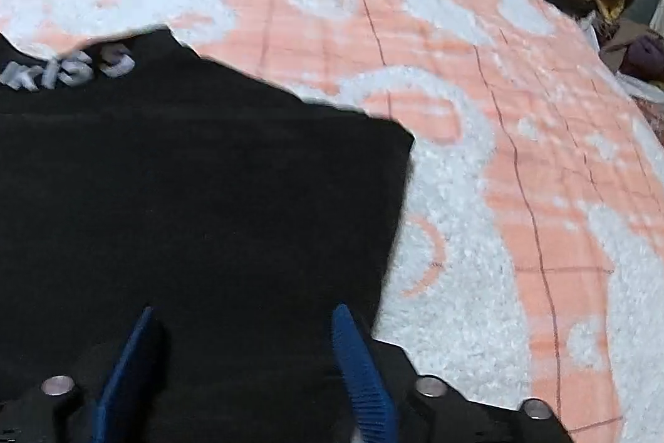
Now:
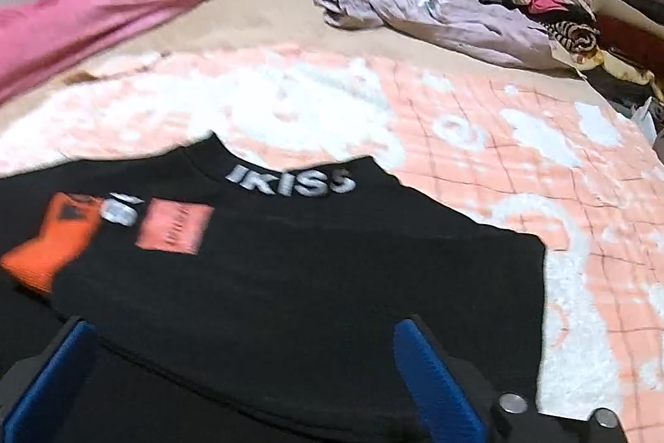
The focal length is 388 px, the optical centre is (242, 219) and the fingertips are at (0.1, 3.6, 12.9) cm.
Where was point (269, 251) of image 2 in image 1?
[4, 160]
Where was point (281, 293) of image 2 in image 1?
out of view
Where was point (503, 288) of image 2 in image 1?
[326, 192]
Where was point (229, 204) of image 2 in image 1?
out of view
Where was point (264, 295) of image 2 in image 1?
out of view
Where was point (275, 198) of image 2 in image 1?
[38, 94]
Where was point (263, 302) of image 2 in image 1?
out of view
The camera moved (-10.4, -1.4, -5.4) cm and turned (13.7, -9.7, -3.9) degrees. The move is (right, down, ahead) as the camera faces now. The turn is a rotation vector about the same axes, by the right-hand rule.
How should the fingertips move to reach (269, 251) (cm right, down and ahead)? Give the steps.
In image 1: (4, 160)
Lens distortion: too large to triangulate
Depth by eye ≈ 23.8 cm
Right of the camera = (x - centre x) · depth / focal length = (269 - 242) · 23.8 / 388 = 1.7 cm
Down from the camera = (y - centre y) · depth / focal length = (251 - 219) · 23.8 / 388 = 2.0 cm
Offset = (right, down, depth) - fingertips = (1.7, 2.0, 23.8) - (0.1, 3.6, 12.9) = (1.6, -1.6, 10.9) cm
Between the fingers? no
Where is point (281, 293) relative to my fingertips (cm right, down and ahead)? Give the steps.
In image 1: out of view, so can't triangulate
Depth by eye ≈ 21.5 cm
Right of the camera = (x - centre x) · depth / focal length = (281 - 242) · 21.5 / 388 = 2.2 cm
Down from the camera = (y - centre y) · depth / focal length = (293 - 219) · 21.5 / 388 = 4.1 cm
Offset = (right, down, depth) - fingertips = (2.2, 4.1, 21.5) - (0.1, 3.6, 12.9) = (2.1, 0.5, 8.6) cm
Between the fingers? no
